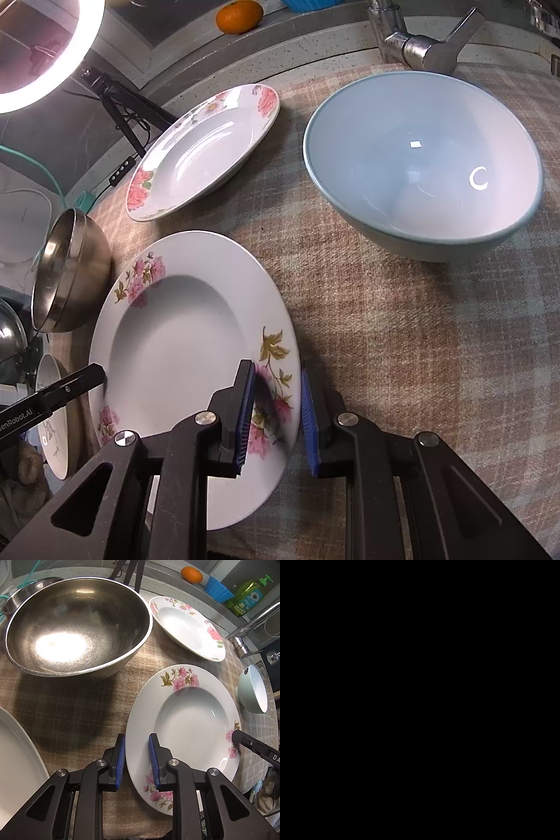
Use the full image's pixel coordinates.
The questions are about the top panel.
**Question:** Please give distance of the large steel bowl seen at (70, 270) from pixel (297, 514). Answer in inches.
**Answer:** around 10 inches

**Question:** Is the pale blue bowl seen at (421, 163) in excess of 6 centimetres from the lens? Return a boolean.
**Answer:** true

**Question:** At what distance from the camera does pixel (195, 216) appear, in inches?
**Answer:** around 9 inches

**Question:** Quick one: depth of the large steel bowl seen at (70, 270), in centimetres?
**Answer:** around 19 centimetres

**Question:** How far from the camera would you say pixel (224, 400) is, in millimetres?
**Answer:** around 87 millimetres

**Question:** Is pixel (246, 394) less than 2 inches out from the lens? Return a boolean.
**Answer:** false

